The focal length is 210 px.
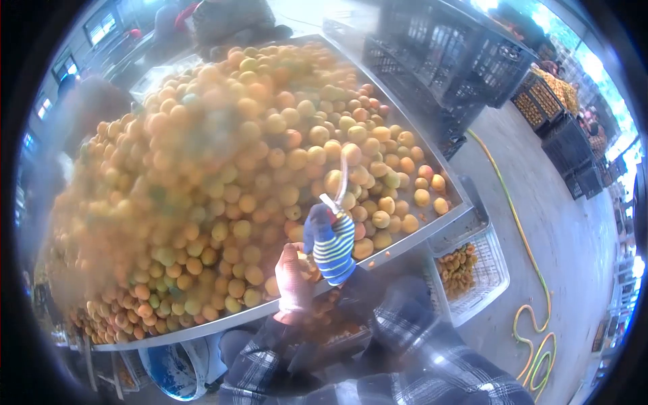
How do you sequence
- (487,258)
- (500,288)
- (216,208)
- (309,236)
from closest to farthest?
(309,236) → (216,208) → (500,288) → (487,258)

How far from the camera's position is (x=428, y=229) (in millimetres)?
452

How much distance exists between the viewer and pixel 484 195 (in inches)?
40.45

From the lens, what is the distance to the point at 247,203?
43.5cm

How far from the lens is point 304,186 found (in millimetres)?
433

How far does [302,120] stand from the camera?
0.431 metres

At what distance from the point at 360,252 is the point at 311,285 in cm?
14.5

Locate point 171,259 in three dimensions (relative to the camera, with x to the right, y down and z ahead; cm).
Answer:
(-37.4, 11.6, 36.5)

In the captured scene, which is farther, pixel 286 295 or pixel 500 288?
pixel 500 288

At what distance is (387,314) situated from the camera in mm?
296

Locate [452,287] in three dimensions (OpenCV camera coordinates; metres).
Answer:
(0.509, 0.334, 0.739)

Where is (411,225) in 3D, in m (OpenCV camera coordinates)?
(0.186, 0.038, 0.470)

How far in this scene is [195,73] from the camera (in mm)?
370

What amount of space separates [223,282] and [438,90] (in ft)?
2.487

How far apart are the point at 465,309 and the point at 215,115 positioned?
958mm

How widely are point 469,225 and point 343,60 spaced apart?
2.610 feet

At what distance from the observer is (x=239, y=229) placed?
0.428 meters

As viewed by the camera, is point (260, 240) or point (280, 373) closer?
point (280, 373)

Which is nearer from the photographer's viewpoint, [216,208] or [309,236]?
[309,236]

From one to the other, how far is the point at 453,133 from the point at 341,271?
805 millimetres

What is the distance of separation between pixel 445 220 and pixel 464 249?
0.430 m

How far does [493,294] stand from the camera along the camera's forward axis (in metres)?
0.572

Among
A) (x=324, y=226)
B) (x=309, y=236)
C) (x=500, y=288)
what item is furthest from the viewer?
(x=500, y=288)
